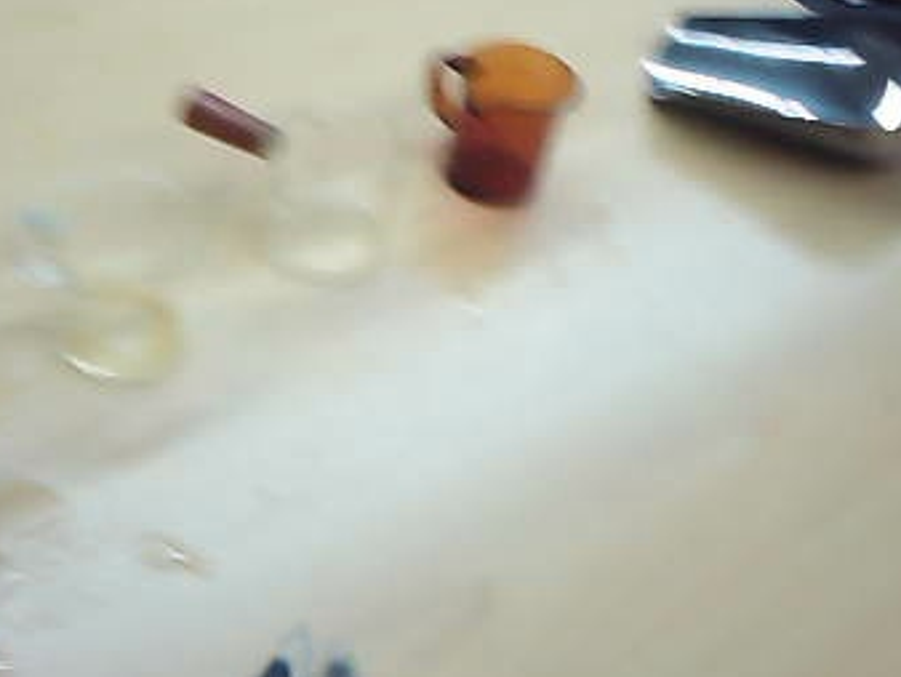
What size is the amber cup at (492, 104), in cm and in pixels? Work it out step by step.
True size ~ 8.0 cm
Endpoints: (455, 191), (520, 42)
Size in pixels = sqrt((520 - 455)**2 + (191 - 42)**2) = 163 px
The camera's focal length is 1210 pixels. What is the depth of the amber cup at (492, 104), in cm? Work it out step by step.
Distance = focal length * true size / size in pixels = 1210 * 8.0 / 163 = 59.4 cm
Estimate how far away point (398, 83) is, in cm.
66.1
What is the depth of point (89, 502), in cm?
42.6
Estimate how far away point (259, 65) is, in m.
0.651
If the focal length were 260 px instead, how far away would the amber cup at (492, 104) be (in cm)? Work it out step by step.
Distance = focal length * true size / size in pixels = 260 * 8.0 / 163 = 12.8 cm
